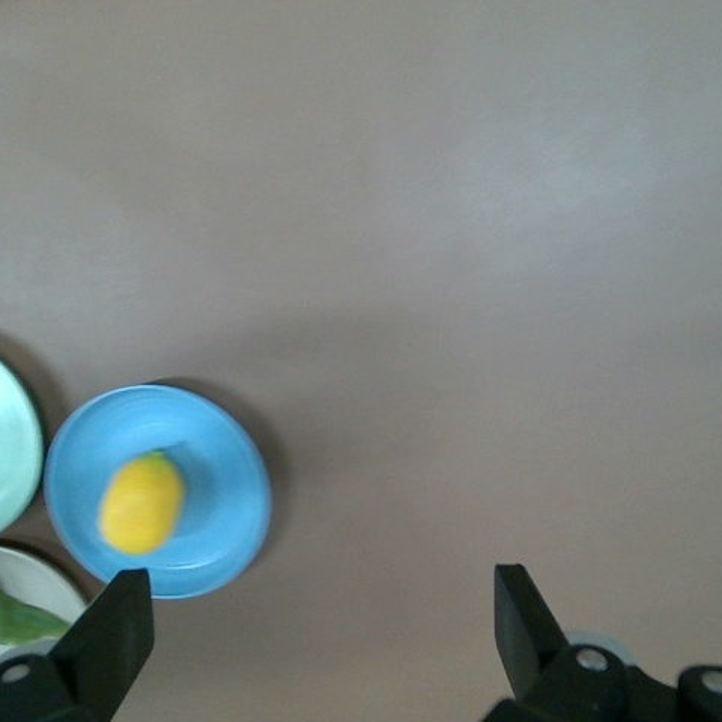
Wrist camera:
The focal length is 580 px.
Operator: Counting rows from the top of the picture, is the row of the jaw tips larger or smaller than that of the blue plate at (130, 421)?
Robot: larger
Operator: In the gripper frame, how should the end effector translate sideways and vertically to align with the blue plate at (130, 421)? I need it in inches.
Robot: left: 7.5 in, down: 1.2 in
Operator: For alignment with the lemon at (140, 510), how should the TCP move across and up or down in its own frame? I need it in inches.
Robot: left: 6.5 in, down: 3.7 in
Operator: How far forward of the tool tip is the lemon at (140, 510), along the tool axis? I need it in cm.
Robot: 29.4 cm
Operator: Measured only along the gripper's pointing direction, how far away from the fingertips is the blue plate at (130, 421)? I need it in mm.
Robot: 346 mm
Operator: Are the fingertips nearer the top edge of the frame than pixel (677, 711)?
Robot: yes
